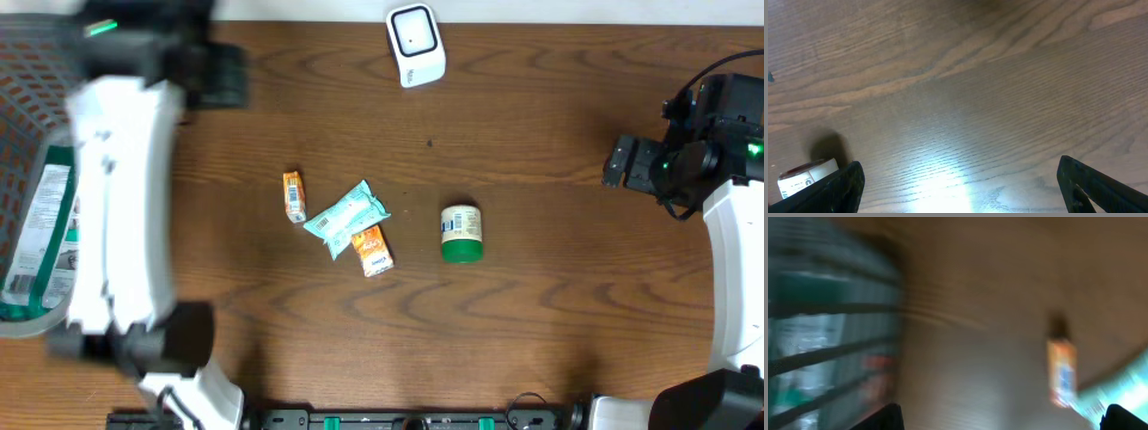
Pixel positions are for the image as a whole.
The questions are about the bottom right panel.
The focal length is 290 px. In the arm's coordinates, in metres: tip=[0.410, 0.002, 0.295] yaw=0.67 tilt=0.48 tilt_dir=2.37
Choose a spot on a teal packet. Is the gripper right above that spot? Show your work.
Teal packet: at (1135, 386)
Spot straight below the gripper: (1012, 348)
Error right in the picture ≈ 0.165 m
Error up in the picture ≈ -0.048 m
Picture right, in the arm's axes = (cos(yaw), sin(yaw)) = (cos(0.67), sin(0.67)) = (0.784, 0.621)
Picture up, in the arm's axes = (-sin(yaw), cos(yaw)) = (-0.621, 0.784)
Move = error right * picture right + error up * picture up = 0.165 * (0.784, 0.621) + (-0.048) * (-0.621, 0.784) = (0.159, 0.065) m
Goal = tip + move = (0.410, 0.002) + (0.159, 0.065) = (0.569, 0.067) m
Distance to move = sqrt(0.159^2 + 0.065^2) = 0.172 m
Lined up (within 0.02 m)? 0.172 >= 0.02, so no
